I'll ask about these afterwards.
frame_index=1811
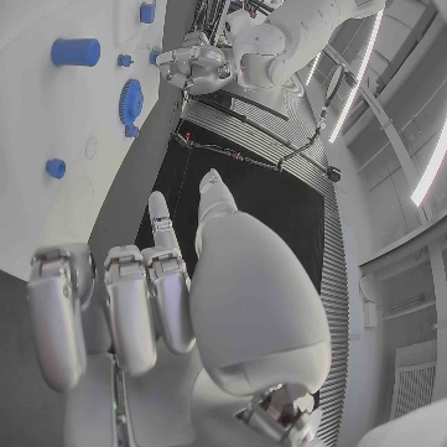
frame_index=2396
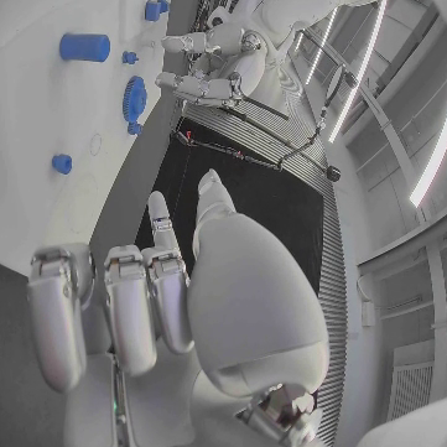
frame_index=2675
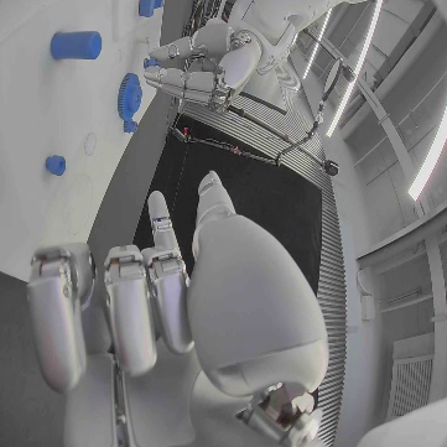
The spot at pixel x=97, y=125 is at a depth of 0.161 m.
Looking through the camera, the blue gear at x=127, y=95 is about 0.197 m away.
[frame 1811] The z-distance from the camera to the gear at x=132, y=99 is 0.210 m.
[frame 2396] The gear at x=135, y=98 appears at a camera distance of 0.210 m.
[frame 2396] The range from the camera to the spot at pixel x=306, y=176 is 1.204 m.
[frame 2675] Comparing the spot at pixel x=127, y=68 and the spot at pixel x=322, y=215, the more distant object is the spot at pixel x=322, y=215.
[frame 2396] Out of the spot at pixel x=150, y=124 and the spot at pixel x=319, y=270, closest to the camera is the spot at pixel x=150, y=124.
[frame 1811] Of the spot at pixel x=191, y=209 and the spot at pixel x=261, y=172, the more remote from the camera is the spot at pixel x=261, y=172.
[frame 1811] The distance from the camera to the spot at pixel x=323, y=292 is 1.000 m.
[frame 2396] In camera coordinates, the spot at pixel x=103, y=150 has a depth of 0.188 m.
